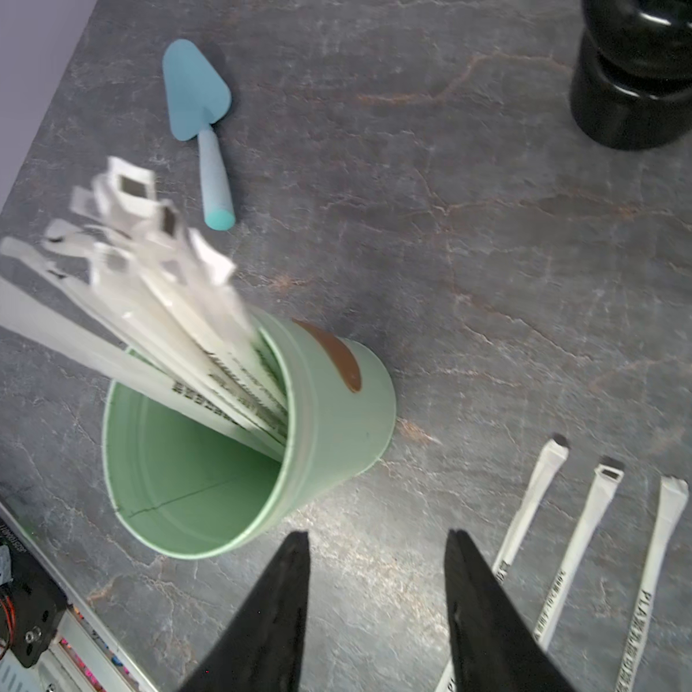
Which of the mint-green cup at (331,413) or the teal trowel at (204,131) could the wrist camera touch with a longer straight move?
the teal trowel
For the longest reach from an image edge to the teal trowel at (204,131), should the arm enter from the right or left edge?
right
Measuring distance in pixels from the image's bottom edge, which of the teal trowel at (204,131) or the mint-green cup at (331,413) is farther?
the teal trowel
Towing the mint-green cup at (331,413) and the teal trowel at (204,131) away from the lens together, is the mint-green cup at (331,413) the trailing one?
yes
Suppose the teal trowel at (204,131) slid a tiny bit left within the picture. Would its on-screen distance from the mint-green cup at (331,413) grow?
yes
